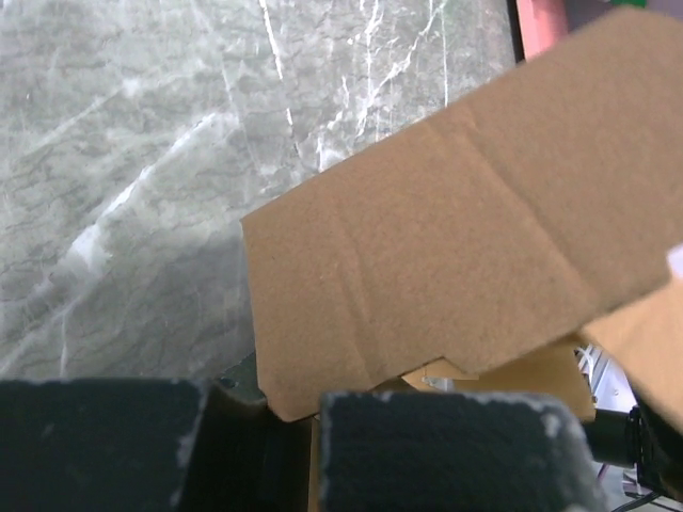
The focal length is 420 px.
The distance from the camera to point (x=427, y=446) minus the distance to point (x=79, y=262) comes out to -11.3 centimeters.
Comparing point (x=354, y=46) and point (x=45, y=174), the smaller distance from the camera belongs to point (x=45, y=174).
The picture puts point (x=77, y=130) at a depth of 14.6 centimeters.
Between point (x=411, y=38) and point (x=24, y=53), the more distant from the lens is point (x=411, y=38).
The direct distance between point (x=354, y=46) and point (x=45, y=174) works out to 20.3 centimeters.
